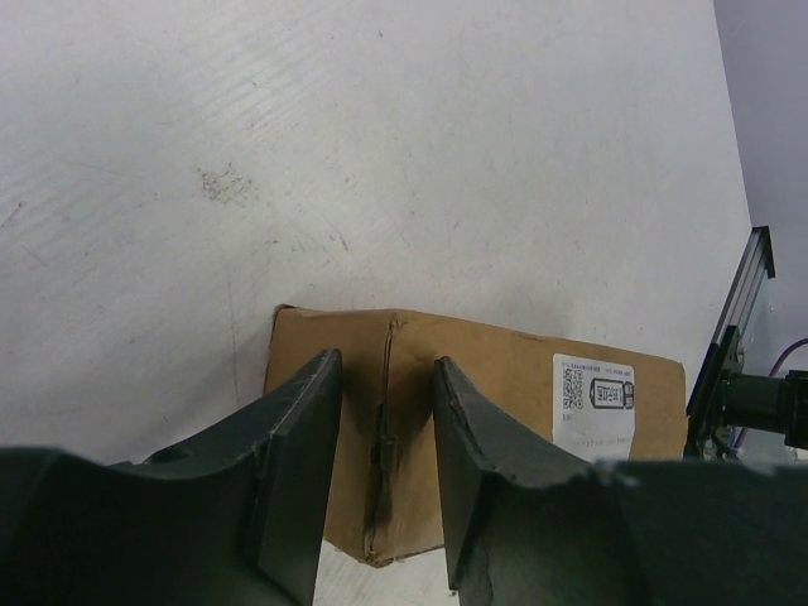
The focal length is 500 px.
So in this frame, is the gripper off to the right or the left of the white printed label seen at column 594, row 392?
Left.
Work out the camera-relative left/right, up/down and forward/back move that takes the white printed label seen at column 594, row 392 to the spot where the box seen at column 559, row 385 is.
Left 2.0cm, up 0.5cm, back 1.7cm.
